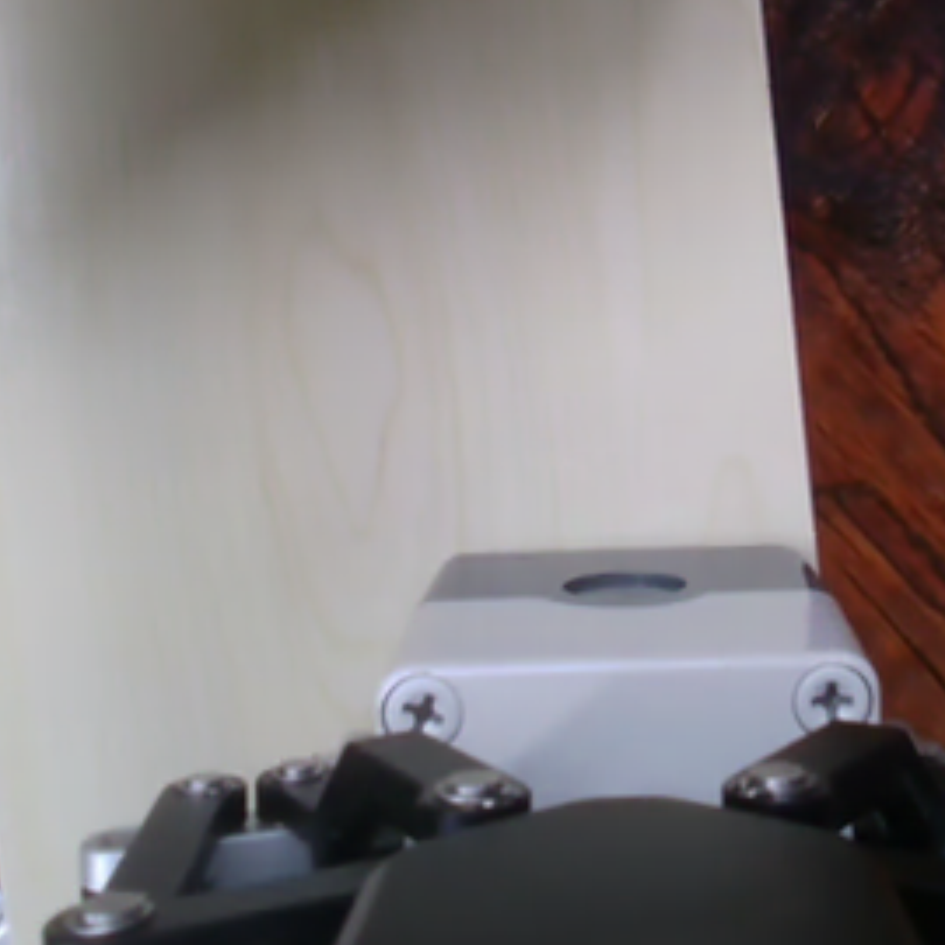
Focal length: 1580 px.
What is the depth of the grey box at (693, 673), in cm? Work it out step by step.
Physical size ≈ 7.3 cm
Opposite edges: (385, 680), (872, 669)
Size in the image = √((872 - 385)² + (680 - 669)²) = 487 px
Distance = focal length · physical size / size in the image = 1580 · 7.3 / 487 = 23.7 cm
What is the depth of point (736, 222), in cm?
31.0
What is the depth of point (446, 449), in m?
0.310
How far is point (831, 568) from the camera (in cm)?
58.4
